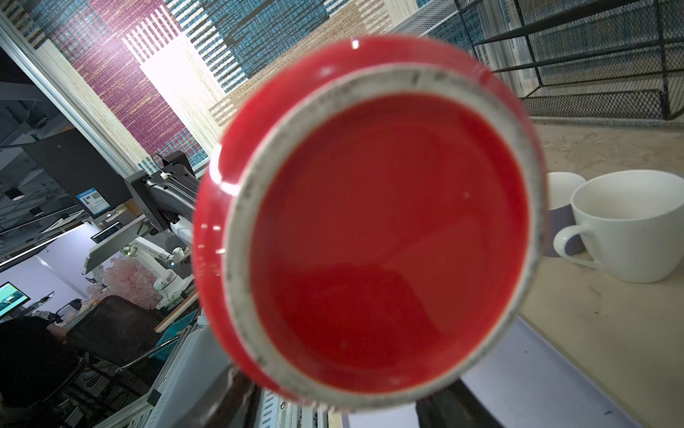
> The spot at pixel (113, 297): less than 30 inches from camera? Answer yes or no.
no
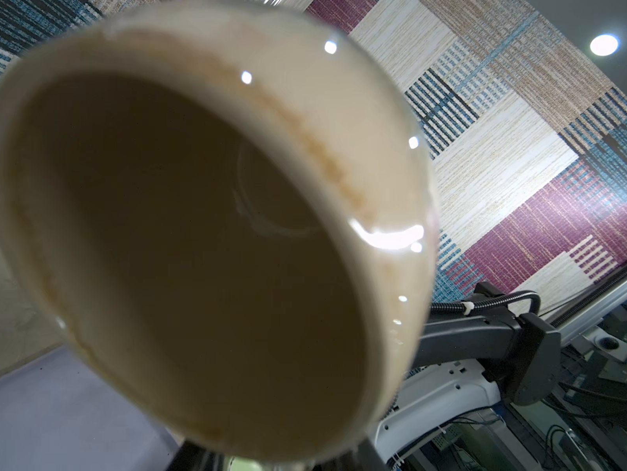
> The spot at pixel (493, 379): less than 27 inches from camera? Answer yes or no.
yes
